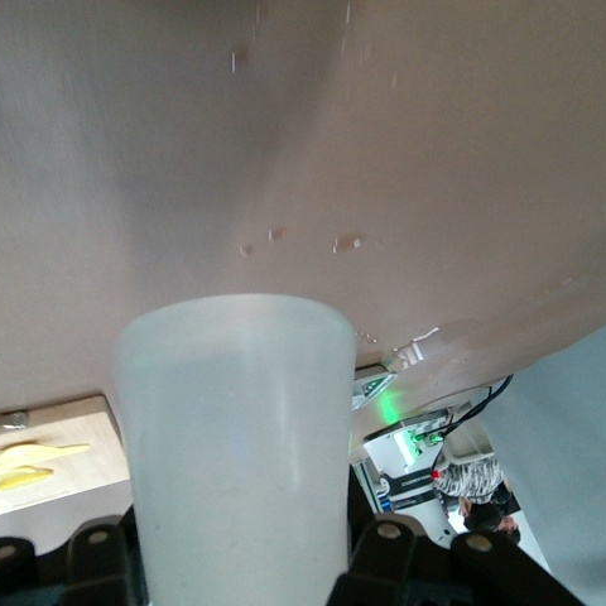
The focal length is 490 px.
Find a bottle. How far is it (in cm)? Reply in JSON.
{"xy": [232, 431], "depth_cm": 11.2}
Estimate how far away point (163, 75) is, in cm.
17.7
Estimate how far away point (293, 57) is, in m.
0.187
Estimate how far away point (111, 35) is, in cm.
15.8
